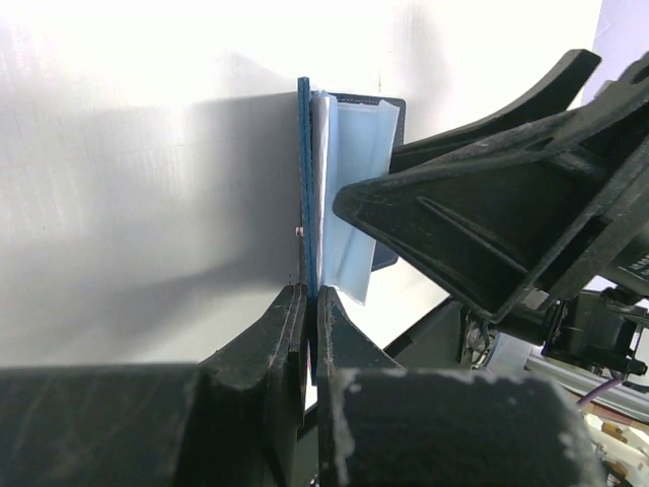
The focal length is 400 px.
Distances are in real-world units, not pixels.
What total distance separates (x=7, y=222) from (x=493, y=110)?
1.177 ft

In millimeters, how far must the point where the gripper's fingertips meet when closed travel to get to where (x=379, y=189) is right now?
47

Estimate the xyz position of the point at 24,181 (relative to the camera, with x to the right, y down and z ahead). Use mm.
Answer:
(-88, -19, 114)

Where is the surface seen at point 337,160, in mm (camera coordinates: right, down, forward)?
(3, -33, 152)

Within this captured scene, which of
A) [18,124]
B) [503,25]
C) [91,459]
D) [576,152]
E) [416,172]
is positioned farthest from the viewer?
[503,25]

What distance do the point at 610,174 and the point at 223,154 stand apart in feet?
0.454

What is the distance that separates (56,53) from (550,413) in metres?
0.143

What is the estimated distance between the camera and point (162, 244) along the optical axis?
15.0cm

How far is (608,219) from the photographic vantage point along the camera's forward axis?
130 mm

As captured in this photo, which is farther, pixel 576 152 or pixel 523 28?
pixel 523 28

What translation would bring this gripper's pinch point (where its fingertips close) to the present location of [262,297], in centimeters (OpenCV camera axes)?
(-2.8, 0.9, 4.7)

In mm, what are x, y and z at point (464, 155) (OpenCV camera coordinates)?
(53, -36, 153)

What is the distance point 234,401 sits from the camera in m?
0.044

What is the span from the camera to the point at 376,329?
290 millimetres

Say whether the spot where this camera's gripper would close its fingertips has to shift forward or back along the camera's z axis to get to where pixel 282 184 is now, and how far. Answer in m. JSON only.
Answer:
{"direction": "forward", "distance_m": 0.038}

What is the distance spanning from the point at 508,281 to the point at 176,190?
131 mm

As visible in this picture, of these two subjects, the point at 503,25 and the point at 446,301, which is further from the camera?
the point at 446,301

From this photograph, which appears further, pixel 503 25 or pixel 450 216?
pixel 503 25

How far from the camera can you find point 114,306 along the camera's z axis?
0.142m

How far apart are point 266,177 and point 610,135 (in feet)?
0.429

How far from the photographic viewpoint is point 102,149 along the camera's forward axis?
0.415 feet

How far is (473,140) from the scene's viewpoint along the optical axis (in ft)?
0.633

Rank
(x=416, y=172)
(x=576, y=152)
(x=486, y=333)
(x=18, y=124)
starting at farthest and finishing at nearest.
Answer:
(x=486, y=333) → (x=416, y=172) → (x=576, y=152) → (x=18, y=124)

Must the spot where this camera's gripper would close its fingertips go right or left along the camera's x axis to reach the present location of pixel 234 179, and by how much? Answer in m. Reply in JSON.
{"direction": "left", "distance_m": 0.035}

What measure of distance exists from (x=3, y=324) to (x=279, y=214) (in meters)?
0.111

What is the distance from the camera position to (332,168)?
14.7 cm

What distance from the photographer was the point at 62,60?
11.3 cm
